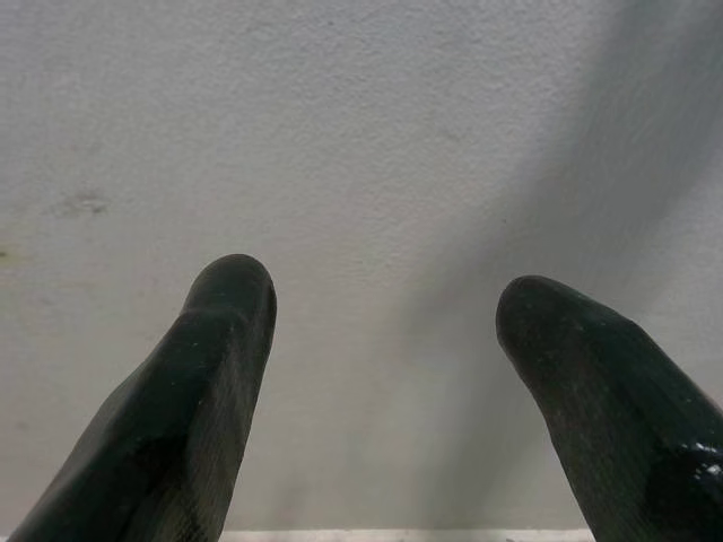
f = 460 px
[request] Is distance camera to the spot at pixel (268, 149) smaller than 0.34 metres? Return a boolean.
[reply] true
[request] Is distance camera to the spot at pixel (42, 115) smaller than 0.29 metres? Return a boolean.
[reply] true
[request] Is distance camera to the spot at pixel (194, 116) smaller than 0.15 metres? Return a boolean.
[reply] false
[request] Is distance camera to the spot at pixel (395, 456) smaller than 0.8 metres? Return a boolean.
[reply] true
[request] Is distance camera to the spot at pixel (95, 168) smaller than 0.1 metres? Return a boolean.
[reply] false
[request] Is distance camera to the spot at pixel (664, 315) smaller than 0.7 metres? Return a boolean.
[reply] true
